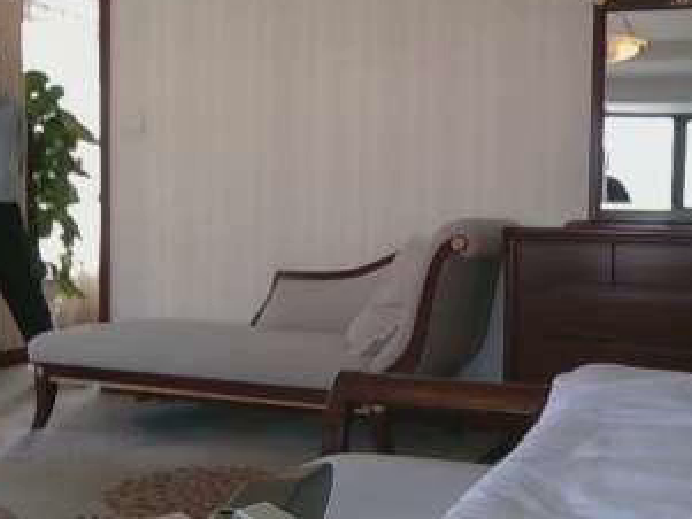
What's the range from the camera to the dresser at (x=672, y=299) (cm)?
=> 301 centimeters
what depth is point (x=129, y=513) at
Report lengths in cm.
=> 280 centimeters
What is the true 3D distance from point (x=67, y=249) to the dresser at (x=672, y=299) (cm)?
=> 321 centimeters
how far away is point (x=408, y=60) from the camera in this shot
Report lengths in cm.
=> 392 centimeters
